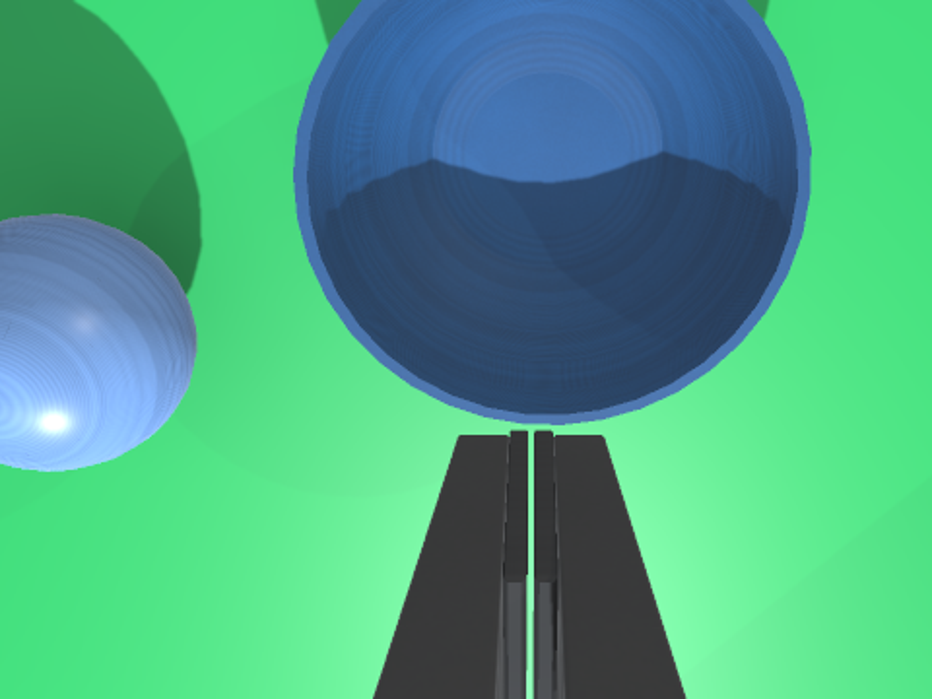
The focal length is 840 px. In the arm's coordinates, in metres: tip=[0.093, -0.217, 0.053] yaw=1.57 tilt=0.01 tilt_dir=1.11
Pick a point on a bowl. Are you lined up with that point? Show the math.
Bowl: pixel (552, 195)
Going straight down, the gripper lands at: (526, 194)
Offset right in the picture ≈ 0.007 m
Offset up in the picture ≈ 0.000 m
Picture right, in the arm's axes = (cos(yaw), sin(yaw)) = (cos(1.57), sin(1.57)) = (0.001, 1.000)
Picture up, in the arm's axes = (-sin(yaw), cos(yaw)) = (-1.000, 0.001)
Move = offset right × picture right + offset up × picture up = 0.007 × (0.001, 1.000) + 0.000 × (-1.000, 0.001) = (0.000, 0.007) m
Target = tip + move = (0.093, -0.217) + (0.000, 0.007) = (0.093, -0.210) m
Distance to move = √(0.000² + 0.007²) = 0.007 m
Lined up (within 0.02 m)? 0.007 < 0.02, so yes
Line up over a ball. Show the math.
Ball: pixel (51, 342)
Going straight down, the gripper lands at: (526, 194)
Offset right in the picture ≈ -0.109 m
Offset up in the picture ≈ -0.018 m
Picture right, in the arm's axes = (cos(yaw), sin(yaw)) = (cos(1.57), sin(1.57)) = (0.001, 1.000)
Picture up, in the arm's axes = (-sin(yaw), cos(yaw)) = (-1.000, 0.001)
Move = offset right × picture right + offset up × picture up = -0.109 × (0.001, 1.000) + (-0.018) × (-1.000, 0.001) = (0.018, -0.109) m
Target = tip + move = (0.093, -0.217) + (0.018, -0.109) = (0.111, -0.326) m
Distance to move = √(0.018² + (-0.109)²) = 0.110 m
Already lined up (within 0.02 m)? 0.110 ≥ 0.02, so no
